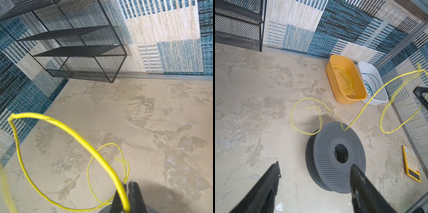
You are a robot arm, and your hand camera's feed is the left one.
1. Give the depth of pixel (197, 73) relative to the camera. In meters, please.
0.508 meters
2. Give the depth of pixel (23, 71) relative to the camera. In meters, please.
0.758 meters
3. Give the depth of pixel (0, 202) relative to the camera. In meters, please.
0.582 meters
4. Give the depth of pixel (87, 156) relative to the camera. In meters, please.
0.514 meters
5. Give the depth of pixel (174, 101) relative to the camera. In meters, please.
0.472 meters
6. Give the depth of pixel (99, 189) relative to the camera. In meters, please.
0.436 meters
